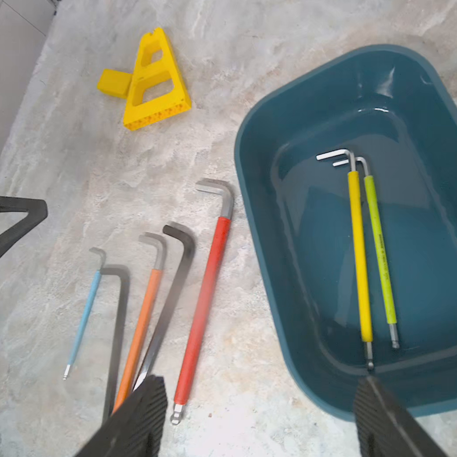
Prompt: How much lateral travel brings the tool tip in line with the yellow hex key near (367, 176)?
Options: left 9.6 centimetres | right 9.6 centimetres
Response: right 9.6 centimetres

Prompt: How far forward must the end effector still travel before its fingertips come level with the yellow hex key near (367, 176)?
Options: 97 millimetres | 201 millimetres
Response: 201 millimetres

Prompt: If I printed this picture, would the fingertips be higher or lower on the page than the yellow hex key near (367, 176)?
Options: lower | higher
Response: lower

